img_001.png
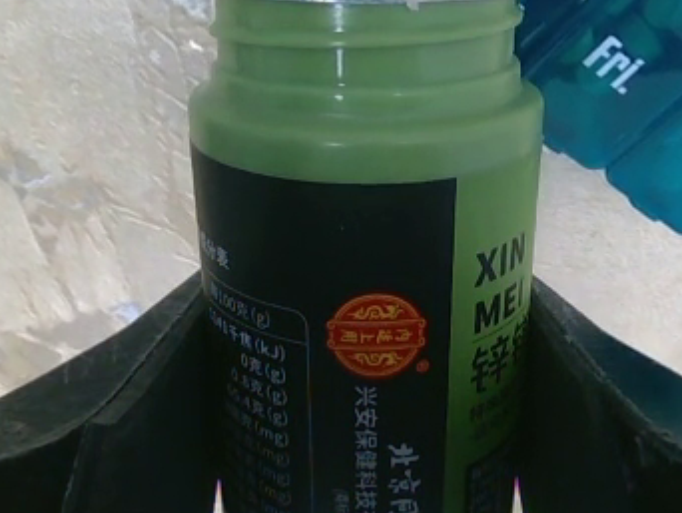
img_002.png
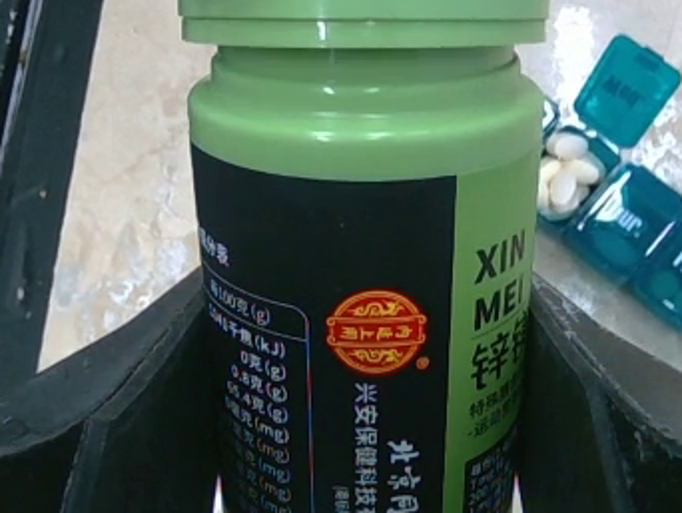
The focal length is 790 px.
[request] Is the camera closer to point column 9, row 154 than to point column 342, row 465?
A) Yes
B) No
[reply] B
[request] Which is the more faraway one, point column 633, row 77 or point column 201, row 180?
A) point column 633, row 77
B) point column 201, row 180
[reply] A
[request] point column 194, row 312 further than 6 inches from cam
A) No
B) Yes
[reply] A
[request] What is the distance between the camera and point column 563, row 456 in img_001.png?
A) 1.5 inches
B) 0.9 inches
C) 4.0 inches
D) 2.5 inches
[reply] C
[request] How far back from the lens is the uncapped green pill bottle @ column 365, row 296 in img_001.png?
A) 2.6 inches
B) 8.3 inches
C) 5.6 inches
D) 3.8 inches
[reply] D
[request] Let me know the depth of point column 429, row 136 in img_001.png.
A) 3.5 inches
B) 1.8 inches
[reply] A
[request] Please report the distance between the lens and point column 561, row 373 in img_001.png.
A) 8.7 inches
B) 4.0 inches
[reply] B
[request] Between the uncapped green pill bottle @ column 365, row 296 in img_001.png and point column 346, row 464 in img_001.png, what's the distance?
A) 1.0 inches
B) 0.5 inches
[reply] A
